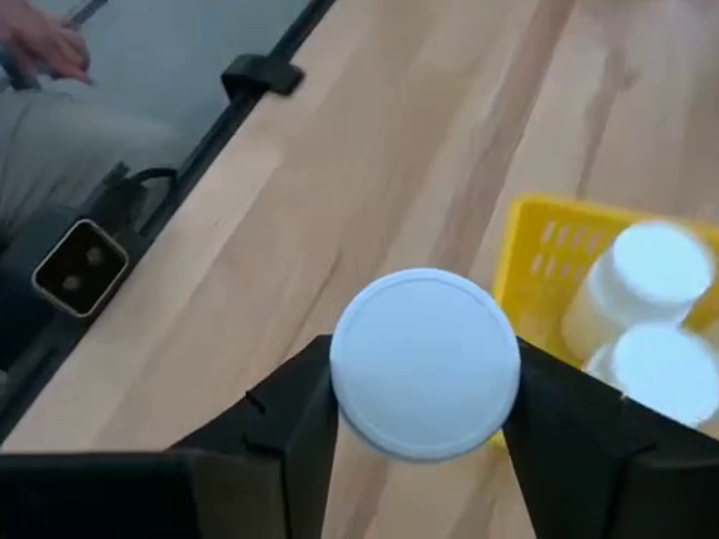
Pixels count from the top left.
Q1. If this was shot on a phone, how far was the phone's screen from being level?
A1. ~30 degrees

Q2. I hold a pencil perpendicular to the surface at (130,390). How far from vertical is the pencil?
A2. ~0 degrees

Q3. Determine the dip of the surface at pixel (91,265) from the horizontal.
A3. ~85 degrees

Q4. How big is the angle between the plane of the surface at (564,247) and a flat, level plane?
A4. ~76 degrees

